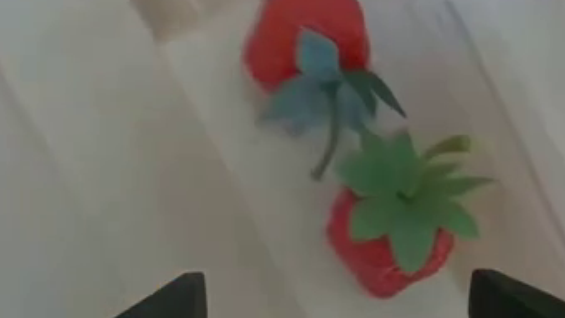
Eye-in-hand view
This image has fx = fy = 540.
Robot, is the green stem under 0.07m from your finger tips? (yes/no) yes
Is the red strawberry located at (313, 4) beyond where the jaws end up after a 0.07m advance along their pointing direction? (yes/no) no
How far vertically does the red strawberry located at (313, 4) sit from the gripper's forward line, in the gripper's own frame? Just 0.054m up.
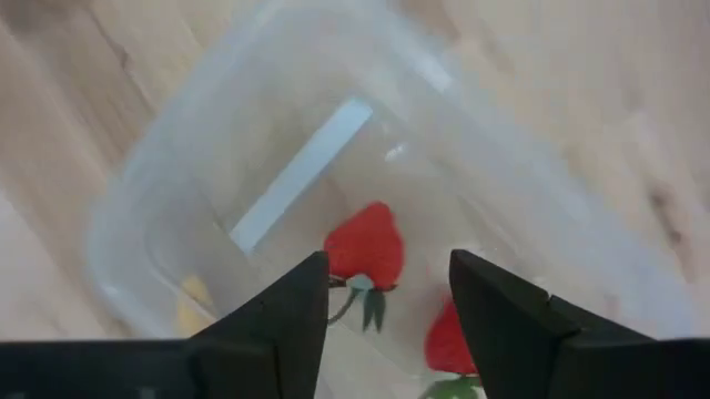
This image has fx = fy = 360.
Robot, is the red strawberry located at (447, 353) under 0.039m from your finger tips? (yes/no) no
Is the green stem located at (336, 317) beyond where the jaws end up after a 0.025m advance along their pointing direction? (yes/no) yes
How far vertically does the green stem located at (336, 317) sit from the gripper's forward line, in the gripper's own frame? Just 0.055m down.
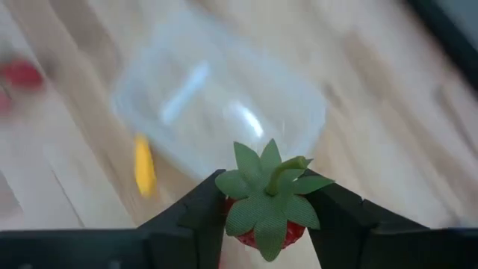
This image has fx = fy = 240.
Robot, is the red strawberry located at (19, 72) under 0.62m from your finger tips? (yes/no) yes
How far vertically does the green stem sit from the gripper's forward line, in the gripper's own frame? Just 0.016m up.
